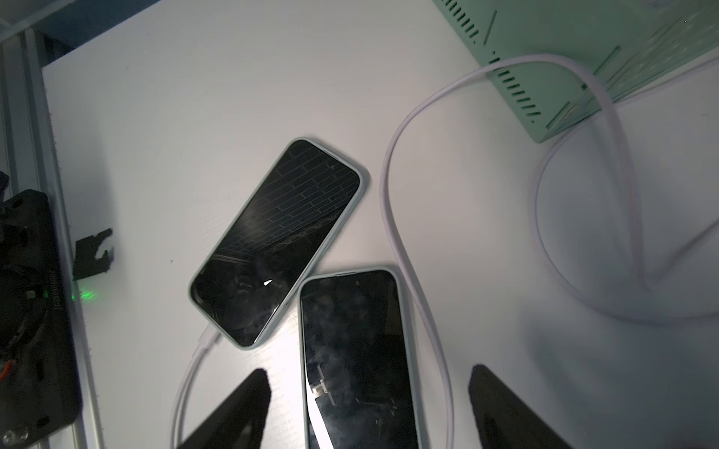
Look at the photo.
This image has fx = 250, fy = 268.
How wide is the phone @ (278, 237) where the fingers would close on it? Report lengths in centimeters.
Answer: roughly 7.3 cm
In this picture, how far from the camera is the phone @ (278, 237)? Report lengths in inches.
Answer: roughly 7.6 in
